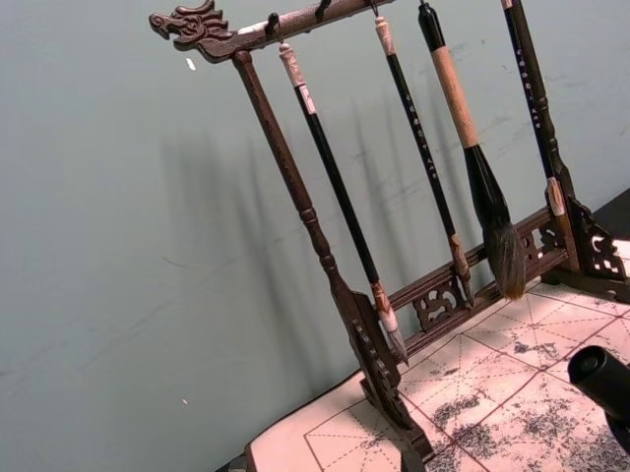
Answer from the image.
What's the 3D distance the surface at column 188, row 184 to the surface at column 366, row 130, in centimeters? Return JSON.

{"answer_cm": 26}

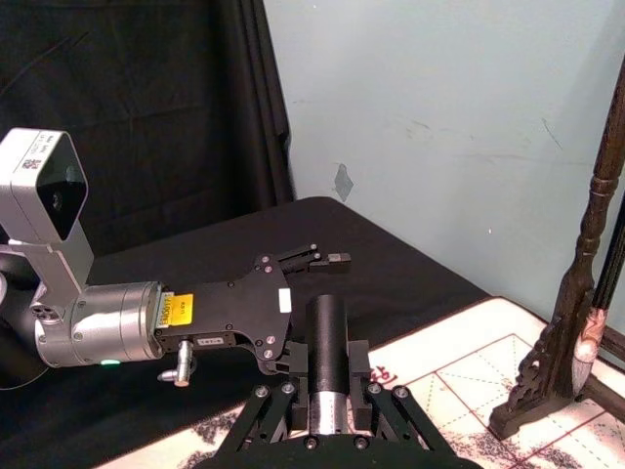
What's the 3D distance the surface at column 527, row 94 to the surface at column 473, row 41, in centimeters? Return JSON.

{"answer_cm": 8}

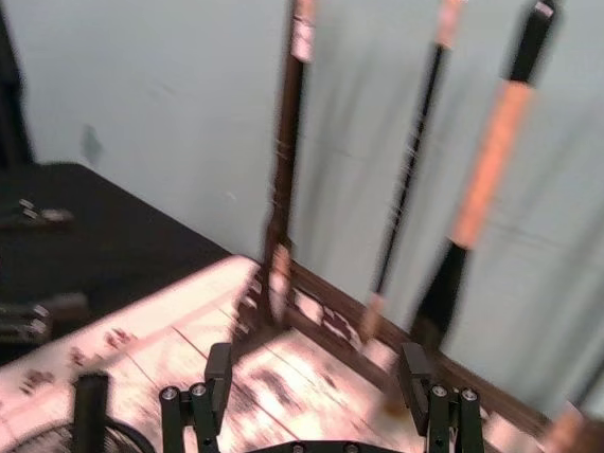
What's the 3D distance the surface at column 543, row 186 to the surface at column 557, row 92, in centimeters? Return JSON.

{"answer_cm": 7}

